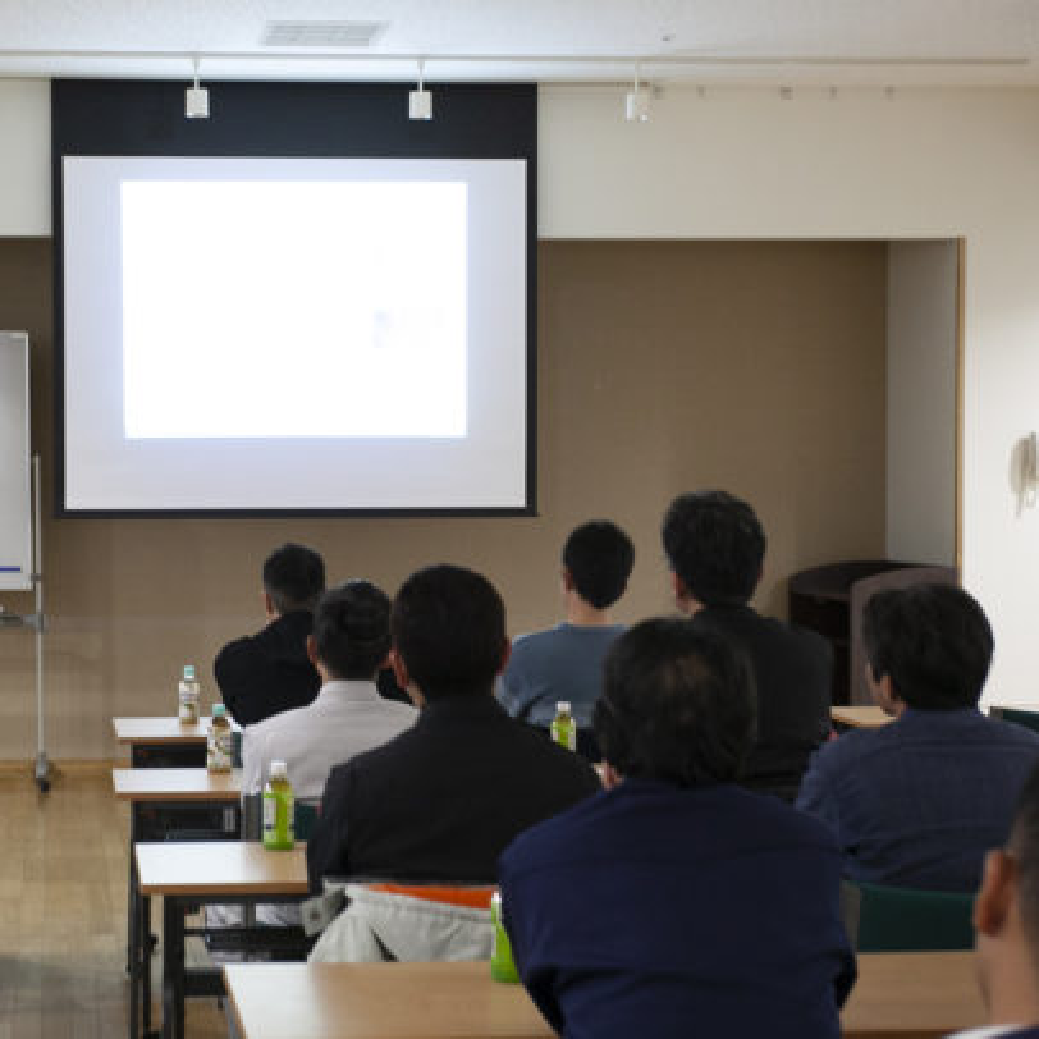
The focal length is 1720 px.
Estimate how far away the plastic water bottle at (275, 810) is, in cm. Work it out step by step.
Endpoints: (275, 760), (278, 850)
Real size ≈ 18.3 cm
Apparent size = √((278 - 275)² + (850 - 760)²) = 90 px
Depth = focal length · real size / apparent size = 1720 · 18.3 / 90 = 349.7 cm
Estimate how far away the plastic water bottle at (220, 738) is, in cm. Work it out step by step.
Endpoints: (220, 703), (220, 772)
Real size ≈ 18.1 cm
Apparent size = 772 - 703 = 69 px
Depth = focal length · real size / apparent size = 1720 · 18.1 / 69 = 451.2 cm
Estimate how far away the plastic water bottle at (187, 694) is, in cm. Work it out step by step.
Endpoints: (189, 664), (189, 724)
Real size ≈ 19.4 cm
Apparent size = 724 - 664 = 60 px
Depth = focal length · real size / apparent size = 1720 · 19.4 / 60 = 556.1 cm
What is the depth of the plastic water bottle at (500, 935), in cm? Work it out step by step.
Endpoints: (494, 891), (512, 983)
Real size ≈ 13.8 cm
Apparent size = √((512 - 494)² + (983 - 891)²) = 94 px
Depth = focal length · real size / apparent size = 1720 · 13.8 / 94 = 252.5 cm
